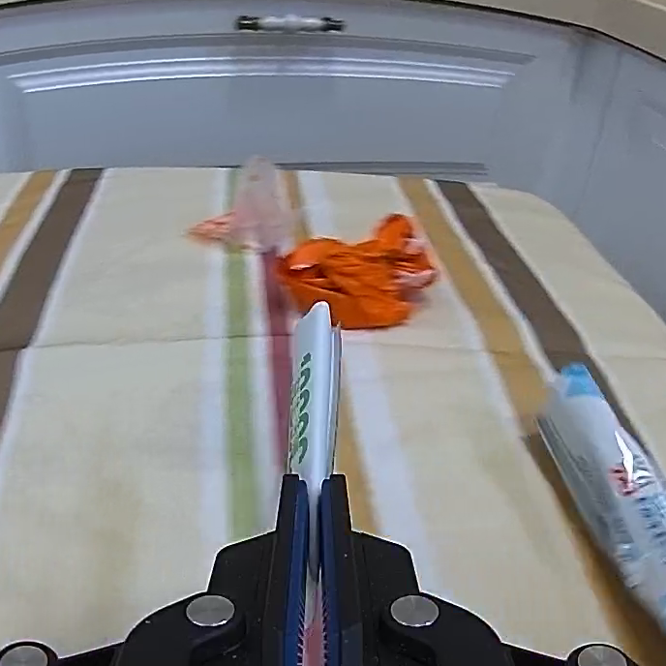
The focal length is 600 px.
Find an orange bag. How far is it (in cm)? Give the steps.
Pixel: (370, 284)
Edge pixels: (294, 299), (430, 258)
Apparent size = sqrt((430 - 294)^2 + (299 - 258)^2) = 142 px
Physical size: about 7.3 cm
Distance from the camera = focal length * physical size / apparent size = 600 * 7.3 / 142 = 30.8 cm
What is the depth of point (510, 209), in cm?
43.3
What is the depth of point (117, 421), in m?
0.238
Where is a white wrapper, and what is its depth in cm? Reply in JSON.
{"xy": [633, 515], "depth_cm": 18.1}
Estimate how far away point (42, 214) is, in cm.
36.8
